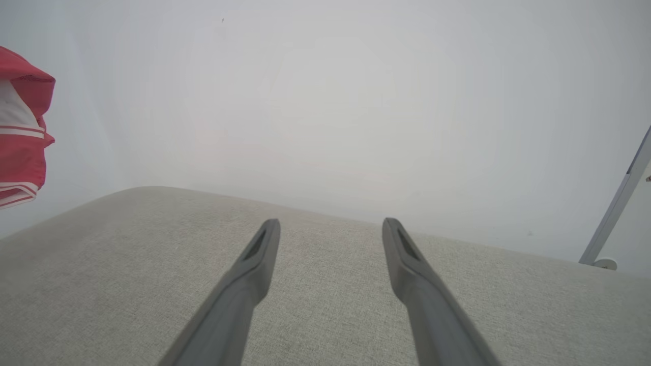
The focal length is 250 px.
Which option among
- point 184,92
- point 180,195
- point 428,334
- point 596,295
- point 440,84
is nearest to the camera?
point 428,334

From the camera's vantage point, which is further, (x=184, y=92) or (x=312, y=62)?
(x=184, y=92)

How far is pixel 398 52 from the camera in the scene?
0.441 meters

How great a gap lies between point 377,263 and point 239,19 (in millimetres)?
529

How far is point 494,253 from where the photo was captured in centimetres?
35.2

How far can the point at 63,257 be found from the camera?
0.340 meters

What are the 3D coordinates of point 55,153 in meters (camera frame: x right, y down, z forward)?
(-0.804, -0.086, 0.717)

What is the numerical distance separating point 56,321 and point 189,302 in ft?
0.474

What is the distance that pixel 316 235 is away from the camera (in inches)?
14.94

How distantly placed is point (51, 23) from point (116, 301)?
839 mm

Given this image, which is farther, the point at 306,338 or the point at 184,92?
the point at 184,92

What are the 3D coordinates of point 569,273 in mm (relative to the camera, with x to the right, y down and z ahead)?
(329, 122, 321)

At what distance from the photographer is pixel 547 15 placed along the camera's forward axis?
359 mm

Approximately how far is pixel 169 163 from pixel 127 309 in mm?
560

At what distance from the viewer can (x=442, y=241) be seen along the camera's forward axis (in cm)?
37.7

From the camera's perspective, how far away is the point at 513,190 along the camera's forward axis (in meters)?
0.470

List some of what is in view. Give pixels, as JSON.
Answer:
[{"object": "thin metal leg", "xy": [618, 203]}, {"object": "garment", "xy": [20, 126]}]

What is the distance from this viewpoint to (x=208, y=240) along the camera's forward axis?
14.52 inches
